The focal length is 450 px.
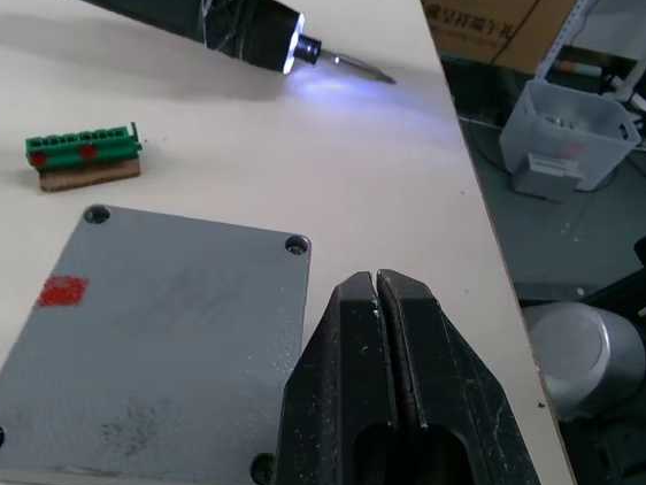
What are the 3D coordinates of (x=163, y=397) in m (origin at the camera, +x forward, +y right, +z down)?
(0.112, -0.039, 0.038)

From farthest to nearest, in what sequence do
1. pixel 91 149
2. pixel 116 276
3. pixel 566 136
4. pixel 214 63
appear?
pixel 566 136 > pixel 214 63 > pixel 91 149 > pixel 116 276

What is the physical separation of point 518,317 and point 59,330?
0.190 metres

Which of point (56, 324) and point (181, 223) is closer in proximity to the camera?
point (56, 324)

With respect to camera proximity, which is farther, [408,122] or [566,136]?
[566,136]

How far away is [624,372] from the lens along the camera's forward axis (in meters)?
0.324

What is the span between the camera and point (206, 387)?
0.375 ft

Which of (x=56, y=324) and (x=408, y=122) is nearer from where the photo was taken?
(x=56, y=324)

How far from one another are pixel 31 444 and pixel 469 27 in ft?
4.327

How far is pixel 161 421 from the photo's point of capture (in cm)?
10.8

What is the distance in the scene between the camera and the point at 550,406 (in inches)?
7.51

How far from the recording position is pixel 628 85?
4.762 feet

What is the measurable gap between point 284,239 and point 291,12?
0.172 metres

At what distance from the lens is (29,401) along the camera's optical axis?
0.108 metres

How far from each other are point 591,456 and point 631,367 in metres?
0.072

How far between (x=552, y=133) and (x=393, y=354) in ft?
4.097

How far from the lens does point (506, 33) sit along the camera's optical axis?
118.0 centimetres

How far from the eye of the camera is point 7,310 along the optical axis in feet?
0.584

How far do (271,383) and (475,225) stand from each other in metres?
0.169

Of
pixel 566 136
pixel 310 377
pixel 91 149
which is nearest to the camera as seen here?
pixel 310 377

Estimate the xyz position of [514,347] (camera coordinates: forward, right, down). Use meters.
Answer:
(0.205, 0.088, 0.048)

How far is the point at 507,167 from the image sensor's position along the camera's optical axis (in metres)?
1.293

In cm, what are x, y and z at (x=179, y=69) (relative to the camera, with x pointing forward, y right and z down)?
(28.1, -8.8, -10.7)
